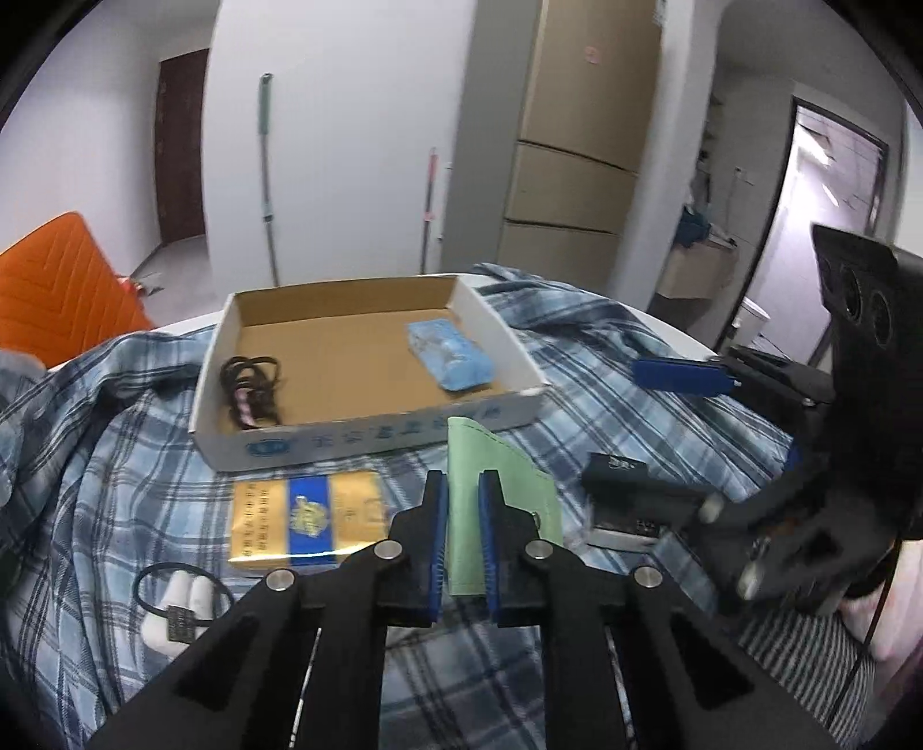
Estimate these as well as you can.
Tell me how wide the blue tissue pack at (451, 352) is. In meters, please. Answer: 0.042 m or so.
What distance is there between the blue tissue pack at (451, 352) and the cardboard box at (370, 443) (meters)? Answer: Looks like 0.101 m.
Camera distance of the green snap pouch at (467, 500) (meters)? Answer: 0.120 m or so.
